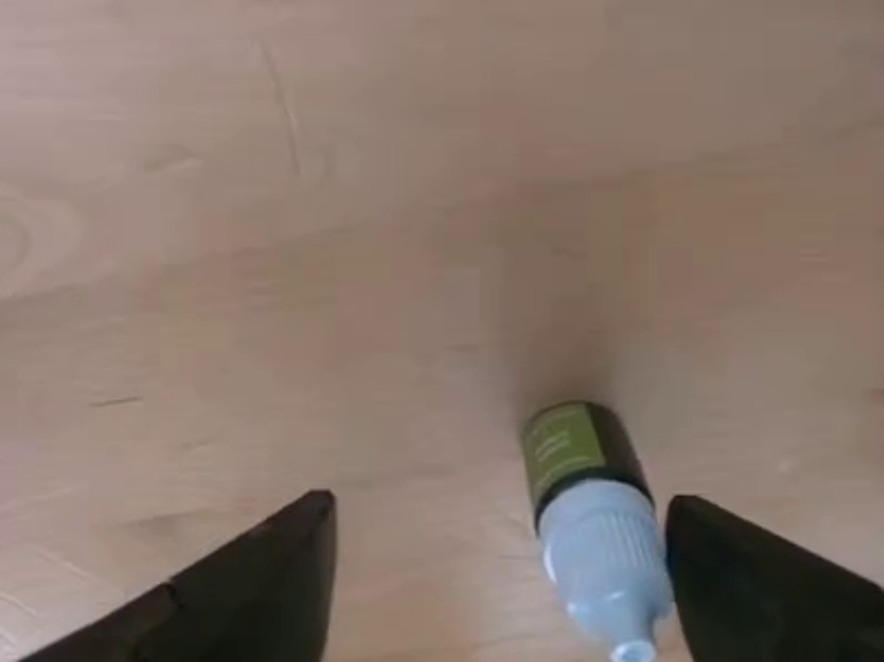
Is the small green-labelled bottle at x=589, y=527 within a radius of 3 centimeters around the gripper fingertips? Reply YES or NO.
YES

